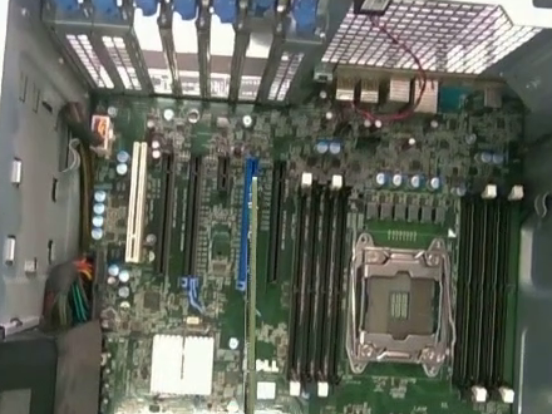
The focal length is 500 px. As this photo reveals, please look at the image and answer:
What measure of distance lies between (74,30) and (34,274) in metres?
0.136

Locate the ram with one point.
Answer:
(252, 306)

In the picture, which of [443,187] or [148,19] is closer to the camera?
[148,19]

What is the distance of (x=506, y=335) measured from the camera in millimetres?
384

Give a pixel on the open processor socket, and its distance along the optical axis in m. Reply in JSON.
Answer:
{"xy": [399, 306], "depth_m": 0.373}

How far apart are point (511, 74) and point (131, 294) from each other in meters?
0.299

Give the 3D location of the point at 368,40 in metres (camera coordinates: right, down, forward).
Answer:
(0.056, -0.101, 0.317)

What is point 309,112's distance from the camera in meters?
0.384

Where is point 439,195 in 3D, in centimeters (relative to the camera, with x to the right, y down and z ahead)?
(12.3, -0.8, 38.9)

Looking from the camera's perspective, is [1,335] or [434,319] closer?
[1,335]

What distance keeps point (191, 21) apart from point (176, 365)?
22.4 centimetres

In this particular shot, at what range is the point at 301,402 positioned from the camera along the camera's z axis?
0.358 metres

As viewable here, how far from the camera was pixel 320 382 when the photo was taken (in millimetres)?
351

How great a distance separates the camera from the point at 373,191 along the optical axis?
383 mm

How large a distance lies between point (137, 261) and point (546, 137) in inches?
11.81

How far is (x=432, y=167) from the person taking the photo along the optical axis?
39.1cm

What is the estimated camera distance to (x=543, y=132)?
38.0cm

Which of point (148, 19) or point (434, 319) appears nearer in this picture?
point (148, 19)

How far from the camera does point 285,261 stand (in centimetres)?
36.8
